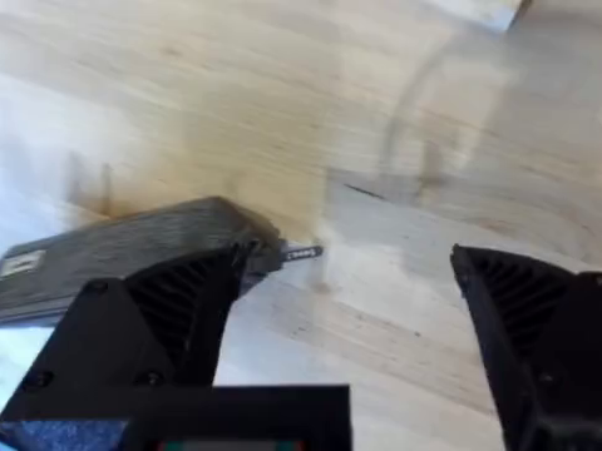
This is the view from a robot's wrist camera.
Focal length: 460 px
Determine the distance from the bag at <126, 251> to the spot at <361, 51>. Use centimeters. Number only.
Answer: 22.8
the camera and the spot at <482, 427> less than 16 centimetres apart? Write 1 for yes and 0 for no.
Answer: 0
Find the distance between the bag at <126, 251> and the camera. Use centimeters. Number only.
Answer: 36.3
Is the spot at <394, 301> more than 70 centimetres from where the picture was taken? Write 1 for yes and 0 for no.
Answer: 0
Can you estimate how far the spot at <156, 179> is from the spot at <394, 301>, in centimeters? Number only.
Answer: 21.4
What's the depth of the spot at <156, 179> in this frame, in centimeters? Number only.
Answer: 38.4
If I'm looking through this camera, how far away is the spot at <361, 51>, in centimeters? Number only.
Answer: 29.8
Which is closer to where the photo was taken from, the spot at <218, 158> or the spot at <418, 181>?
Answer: spot at <418, 181>
